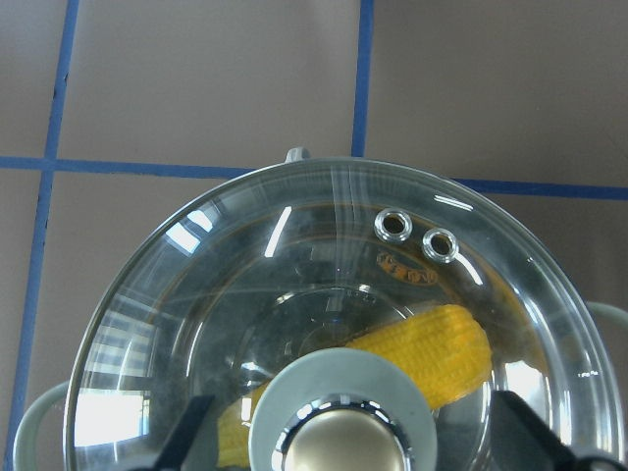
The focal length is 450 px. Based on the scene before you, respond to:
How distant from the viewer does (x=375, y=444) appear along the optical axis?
0.462 feet

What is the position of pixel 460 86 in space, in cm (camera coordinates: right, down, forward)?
(11.1, -11.5, 35.8)

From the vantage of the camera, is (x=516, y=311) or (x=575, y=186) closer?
(x=516, y=311)

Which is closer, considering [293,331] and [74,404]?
[74,404]

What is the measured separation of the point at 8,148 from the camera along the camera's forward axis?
363 millimetres

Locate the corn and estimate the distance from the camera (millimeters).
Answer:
(432,348), 243 millimeters

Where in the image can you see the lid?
[294, 275]

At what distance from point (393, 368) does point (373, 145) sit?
220 mm

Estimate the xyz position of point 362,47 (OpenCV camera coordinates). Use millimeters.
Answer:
(34, -149, 365)

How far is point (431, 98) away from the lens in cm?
35.7

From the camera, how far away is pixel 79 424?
0.662 feet

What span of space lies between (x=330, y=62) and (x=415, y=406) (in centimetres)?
28.3

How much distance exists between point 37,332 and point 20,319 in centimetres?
1.7

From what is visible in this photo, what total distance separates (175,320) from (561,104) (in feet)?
1.063

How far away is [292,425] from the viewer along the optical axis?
0.146m

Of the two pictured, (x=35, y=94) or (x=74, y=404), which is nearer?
(x=74, y=404)

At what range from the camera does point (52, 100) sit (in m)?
0.368

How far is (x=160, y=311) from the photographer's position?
225 millimetres

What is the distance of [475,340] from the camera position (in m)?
0.241
